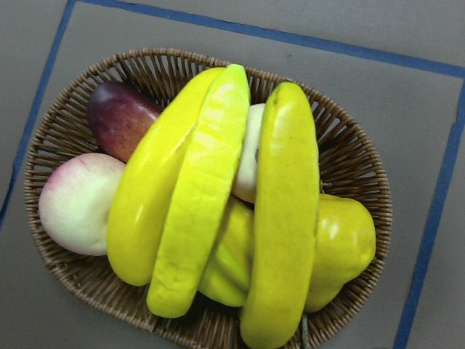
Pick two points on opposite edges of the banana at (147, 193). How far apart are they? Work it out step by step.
Physical size ≈ 15.0 cm
Edges: (118, 276), (186, 85)
Size in the image = sqrt((186 - 118)^2 + (276 - 85)^2) = 203 px
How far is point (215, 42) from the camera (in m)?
0.330
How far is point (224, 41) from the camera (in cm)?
32.9
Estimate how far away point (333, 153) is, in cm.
28.6
